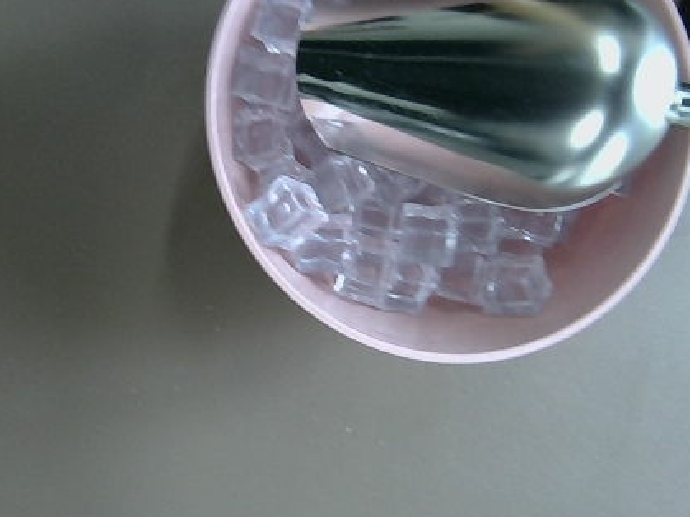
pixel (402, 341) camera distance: 31.3 centimetres
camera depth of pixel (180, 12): 37.1 centimetres
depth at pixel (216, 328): 37.3 centimetres
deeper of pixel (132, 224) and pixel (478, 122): Pixel (132, 224)
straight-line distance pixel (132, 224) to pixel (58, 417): 9.8 centimetres
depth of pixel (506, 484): 40.1 centimetres
